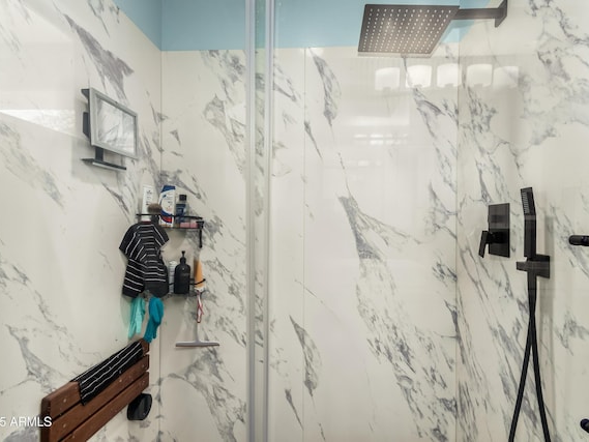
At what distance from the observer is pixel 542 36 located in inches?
29.5

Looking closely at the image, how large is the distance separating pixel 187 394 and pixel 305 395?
0.42 metres

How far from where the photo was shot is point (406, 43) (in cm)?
105

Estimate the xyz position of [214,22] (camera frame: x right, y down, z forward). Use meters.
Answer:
(-0.26, -0.66, 1.05)

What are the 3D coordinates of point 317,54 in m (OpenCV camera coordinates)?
(0.08, -0.59, 1.11)

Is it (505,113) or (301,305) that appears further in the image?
(301,305)

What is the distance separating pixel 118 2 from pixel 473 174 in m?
1.26

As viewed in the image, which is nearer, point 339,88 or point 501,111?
point 501,111

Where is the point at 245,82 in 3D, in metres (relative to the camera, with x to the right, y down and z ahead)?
(-0.16, -0.46, 1.04)

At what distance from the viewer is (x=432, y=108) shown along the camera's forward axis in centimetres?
106

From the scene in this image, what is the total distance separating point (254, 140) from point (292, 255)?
43 centimetres

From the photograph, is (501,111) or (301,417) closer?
(501,111)

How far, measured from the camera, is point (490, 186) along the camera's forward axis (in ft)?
3.15

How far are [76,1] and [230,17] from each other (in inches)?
17.7

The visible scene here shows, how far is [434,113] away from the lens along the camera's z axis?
3.49 ft

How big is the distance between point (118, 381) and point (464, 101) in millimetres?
1479

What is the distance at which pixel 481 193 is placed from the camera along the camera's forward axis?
988 millimetres

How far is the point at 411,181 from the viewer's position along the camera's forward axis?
3.56 feet

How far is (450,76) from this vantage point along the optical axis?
1050mm

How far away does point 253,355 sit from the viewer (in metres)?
1.08

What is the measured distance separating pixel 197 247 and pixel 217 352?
0.38 meters
